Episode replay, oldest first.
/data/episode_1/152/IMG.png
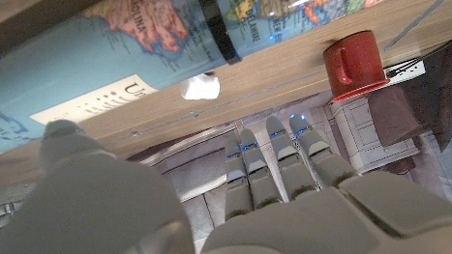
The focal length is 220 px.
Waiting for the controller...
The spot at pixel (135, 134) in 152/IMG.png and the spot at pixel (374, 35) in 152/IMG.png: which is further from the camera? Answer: spot at pixel (135, 134) in 152/IMG.png
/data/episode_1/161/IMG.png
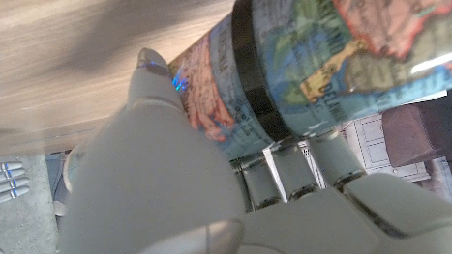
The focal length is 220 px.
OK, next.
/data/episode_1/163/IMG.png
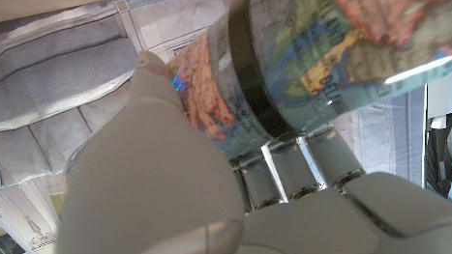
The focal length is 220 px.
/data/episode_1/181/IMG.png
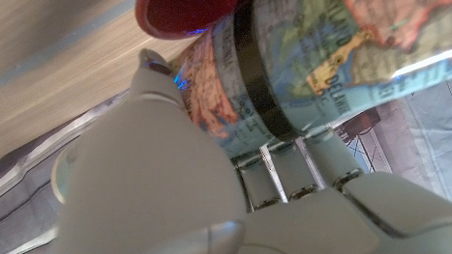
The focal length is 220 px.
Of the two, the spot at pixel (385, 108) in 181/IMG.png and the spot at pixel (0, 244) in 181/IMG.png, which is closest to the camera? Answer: spot at pixel (385, 108) in 181/IMG.png
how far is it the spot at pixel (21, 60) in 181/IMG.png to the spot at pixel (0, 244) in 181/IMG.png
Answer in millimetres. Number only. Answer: 664
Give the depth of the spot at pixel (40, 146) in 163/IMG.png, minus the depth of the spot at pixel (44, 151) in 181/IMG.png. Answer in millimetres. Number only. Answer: 127
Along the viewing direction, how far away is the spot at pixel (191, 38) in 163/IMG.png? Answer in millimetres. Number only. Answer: 593
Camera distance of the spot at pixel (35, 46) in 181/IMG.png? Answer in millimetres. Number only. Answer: 228
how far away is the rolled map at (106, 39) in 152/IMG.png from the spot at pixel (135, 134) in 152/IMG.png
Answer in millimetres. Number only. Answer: 458
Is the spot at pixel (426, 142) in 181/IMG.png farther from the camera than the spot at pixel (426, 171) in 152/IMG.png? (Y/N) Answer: N
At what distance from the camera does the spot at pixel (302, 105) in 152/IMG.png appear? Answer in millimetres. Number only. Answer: 745
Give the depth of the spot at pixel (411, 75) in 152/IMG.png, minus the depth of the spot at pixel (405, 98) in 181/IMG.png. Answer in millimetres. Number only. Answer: 144
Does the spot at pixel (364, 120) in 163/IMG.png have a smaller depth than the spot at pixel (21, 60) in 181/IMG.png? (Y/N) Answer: N
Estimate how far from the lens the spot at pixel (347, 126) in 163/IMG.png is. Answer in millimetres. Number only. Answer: 641
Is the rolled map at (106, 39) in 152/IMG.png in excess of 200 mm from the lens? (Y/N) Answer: N
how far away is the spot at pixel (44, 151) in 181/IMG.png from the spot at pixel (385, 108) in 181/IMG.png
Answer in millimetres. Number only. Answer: 809
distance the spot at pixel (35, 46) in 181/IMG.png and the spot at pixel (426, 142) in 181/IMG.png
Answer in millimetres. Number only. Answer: 697
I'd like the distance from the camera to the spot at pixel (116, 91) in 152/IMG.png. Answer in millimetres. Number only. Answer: 146
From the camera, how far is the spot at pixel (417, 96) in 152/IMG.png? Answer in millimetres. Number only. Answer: 673
